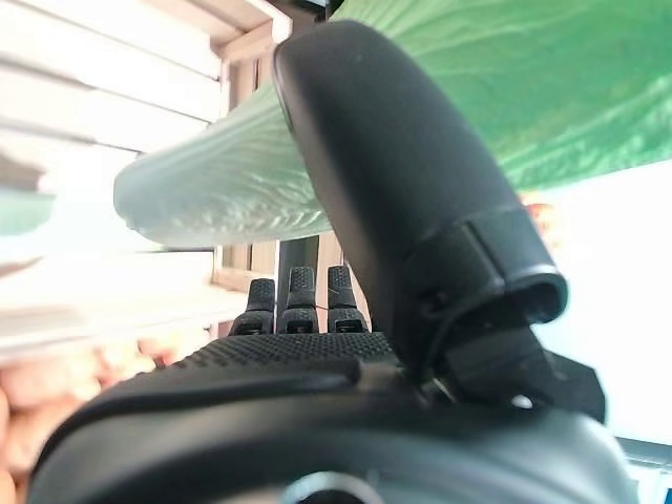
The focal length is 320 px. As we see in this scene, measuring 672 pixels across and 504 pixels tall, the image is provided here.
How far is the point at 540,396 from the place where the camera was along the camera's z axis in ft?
0.184

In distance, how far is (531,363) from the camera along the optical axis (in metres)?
0.057

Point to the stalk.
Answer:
(210, 180)

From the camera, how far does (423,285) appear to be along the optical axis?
57 mm

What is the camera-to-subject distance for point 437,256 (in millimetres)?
56

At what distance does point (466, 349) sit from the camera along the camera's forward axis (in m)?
0.058

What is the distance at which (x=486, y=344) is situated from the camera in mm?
58
